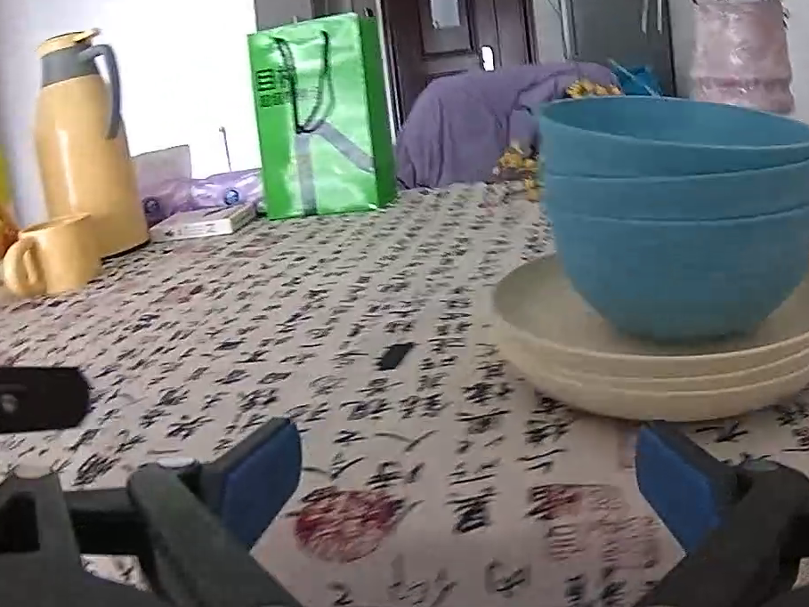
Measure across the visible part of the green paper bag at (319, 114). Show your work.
Real size: about 18.1 cm
Edges: (257, 121), (386, 108)
Size in the image = sqrt((386 - 257)^2 + (121 - 108)^2) = 130 px
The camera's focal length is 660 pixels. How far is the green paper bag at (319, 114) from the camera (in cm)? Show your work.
Depth = focal length * real size / size in the image = 660 * 18.1 / 130 = 91.9 cm
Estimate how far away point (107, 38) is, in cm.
294.6
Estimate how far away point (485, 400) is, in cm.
33.4
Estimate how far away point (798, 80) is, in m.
1.436
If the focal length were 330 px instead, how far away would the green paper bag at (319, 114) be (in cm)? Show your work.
Depth = focal length * real size / size in the image = 330 * 18.1 / 130 = 45.9 cm
